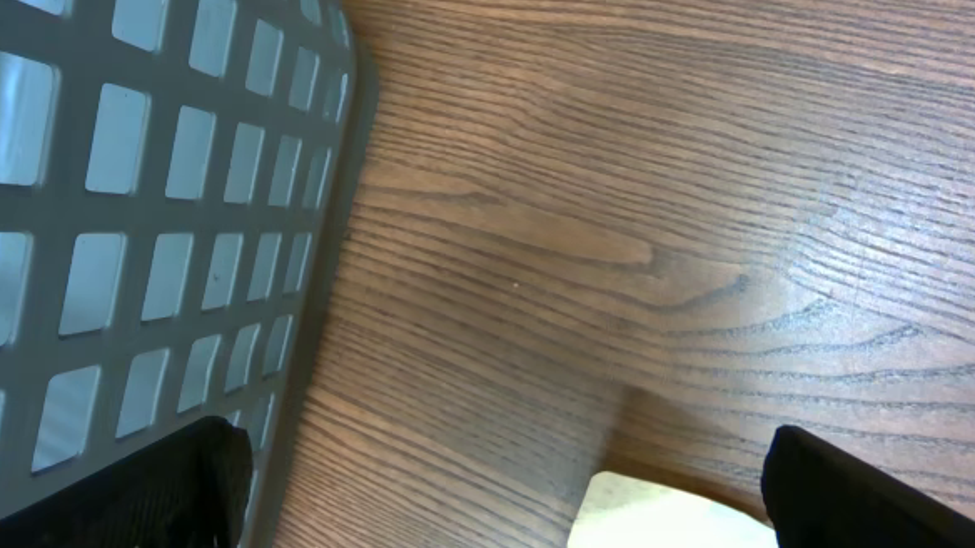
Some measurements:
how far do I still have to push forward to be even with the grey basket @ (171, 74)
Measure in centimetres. I'd say 7.4 centimeters.
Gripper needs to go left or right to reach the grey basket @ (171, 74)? My answer: left.
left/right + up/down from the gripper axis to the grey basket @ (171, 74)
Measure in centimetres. It's 8.4 centimeters to the left and 5.4 centimeters up.
